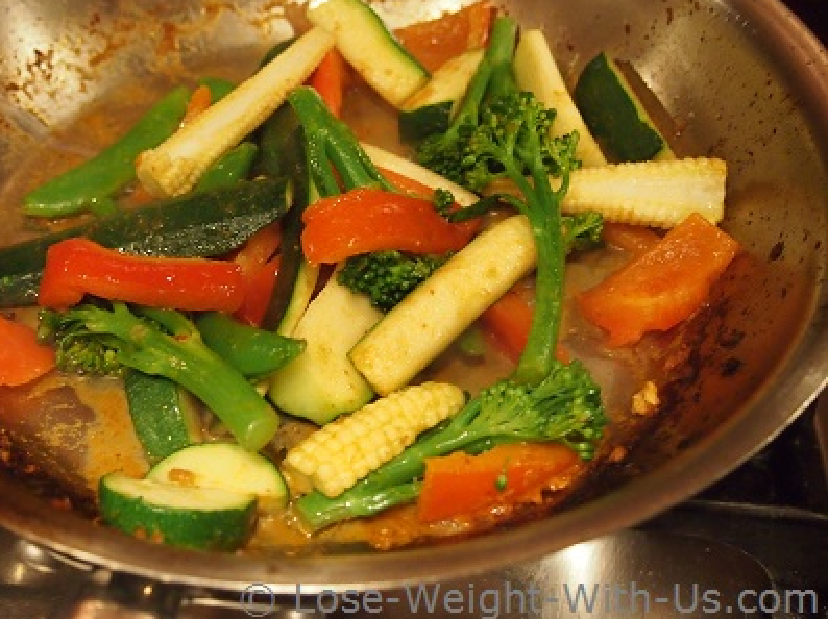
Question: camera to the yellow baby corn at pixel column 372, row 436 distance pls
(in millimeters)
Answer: 374 mm.

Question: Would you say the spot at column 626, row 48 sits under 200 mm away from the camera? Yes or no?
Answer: No.

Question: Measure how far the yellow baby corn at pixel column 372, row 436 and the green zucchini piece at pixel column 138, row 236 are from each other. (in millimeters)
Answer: 86 mm.

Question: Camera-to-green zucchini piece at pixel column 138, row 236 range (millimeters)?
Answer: 416 mm.

